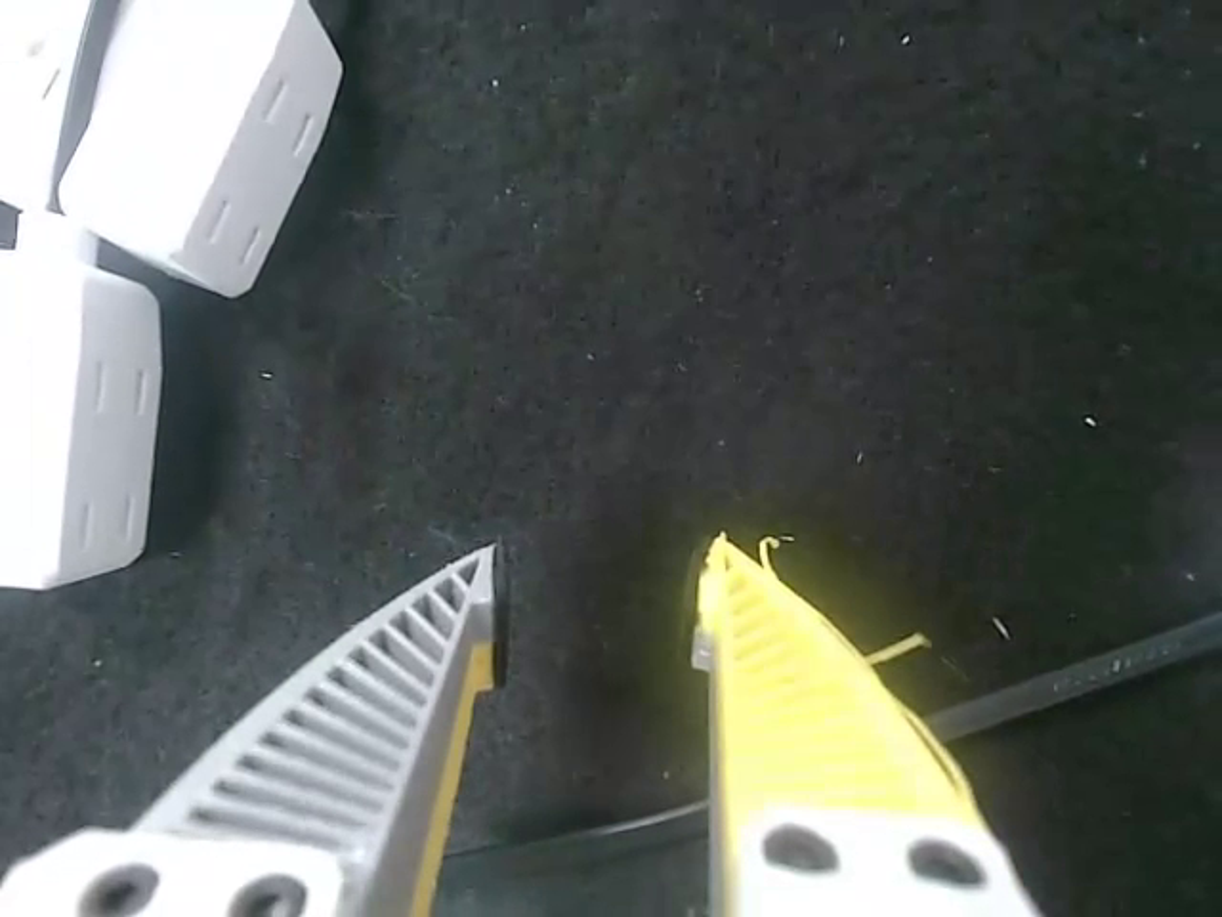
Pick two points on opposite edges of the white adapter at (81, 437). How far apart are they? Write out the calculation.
True size ≈ 5.4 cm
Endpoints: (81, 232), (81, 577)
Size in pixels = 577 − 232 = 345 px
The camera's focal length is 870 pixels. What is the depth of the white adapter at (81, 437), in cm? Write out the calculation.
Distance from the camera = focal length × true size / size in pixels = 870 × 5.4 / 345 = 13.6 cm
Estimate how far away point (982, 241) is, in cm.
15.2
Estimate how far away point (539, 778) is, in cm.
14.6
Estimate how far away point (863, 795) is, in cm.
8.1
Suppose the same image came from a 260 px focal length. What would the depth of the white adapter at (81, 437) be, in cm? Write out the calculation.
Distance from the camera = focal length × true size / size in pixels = 260 × 5.4 / 345 = 4.1 cm
